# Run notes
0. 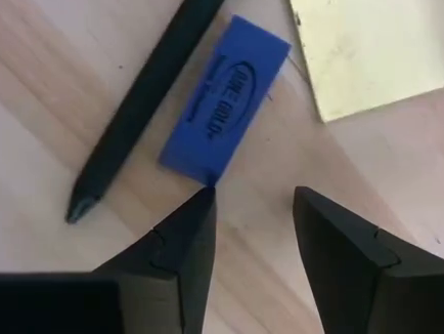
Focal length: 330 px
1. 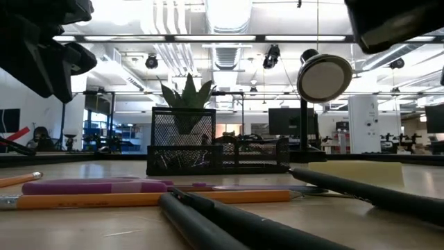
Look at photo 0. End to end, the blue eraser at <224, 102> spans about 5 centimeters.
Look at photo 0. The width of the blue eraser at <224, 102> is 2 centimeters.
